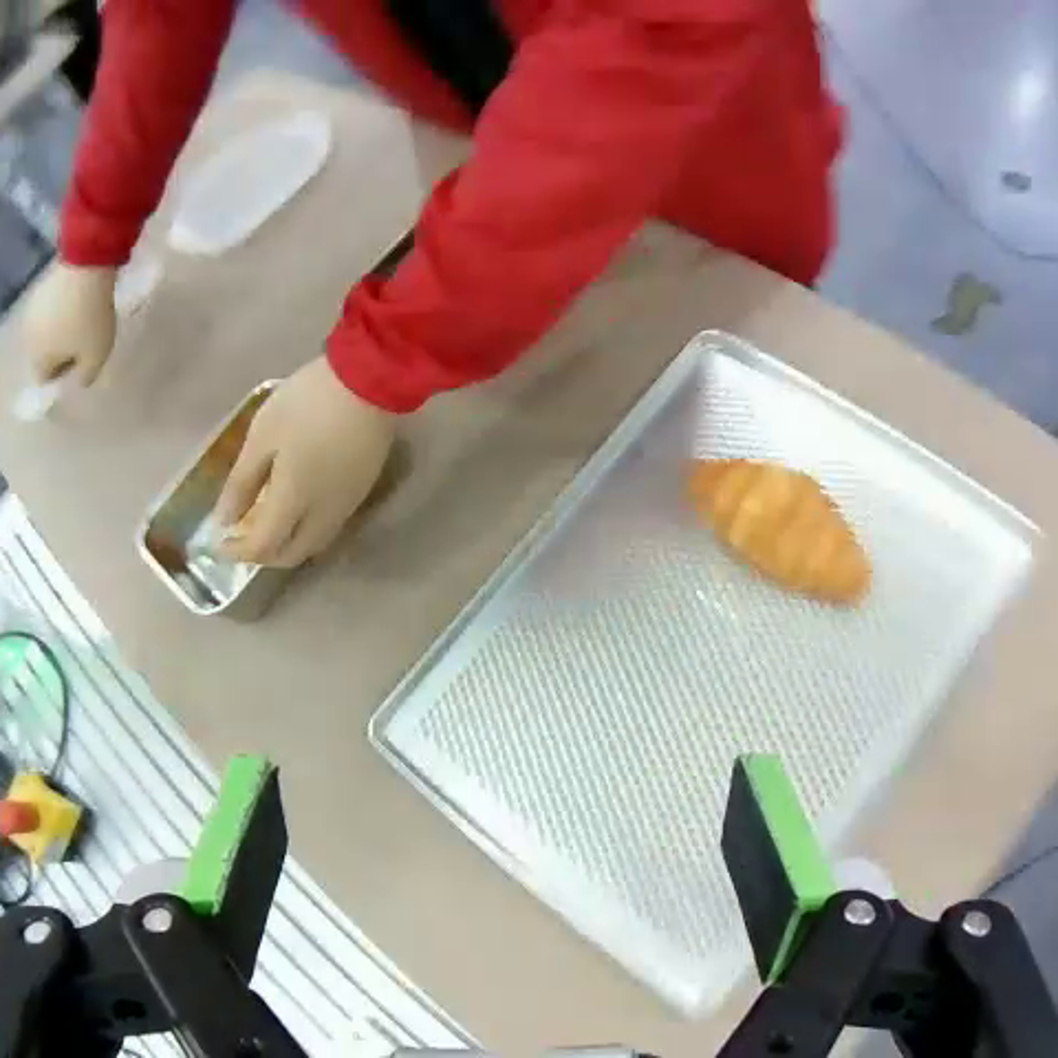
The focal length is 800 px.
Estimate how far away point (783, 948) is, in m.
0.097
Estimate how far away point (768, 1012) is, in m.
0.075
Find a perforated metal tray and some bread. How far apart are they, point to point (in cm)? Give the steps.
Perforated metal tray: at (578, 715), depth: about 53.3 cm
Bread: at (763, 508), depth: about 50.0 cm
Difference in the image plane: about 18.2 cm
Depth difference = 53.3 - 50.0 = 3.3 cm
Distance = sqrt(difference in the image plane^2 + depth difference^2) = sqrt(18.2^2 + 3.3^2) = 18.5 cm
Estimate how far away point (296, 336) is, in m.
0.720
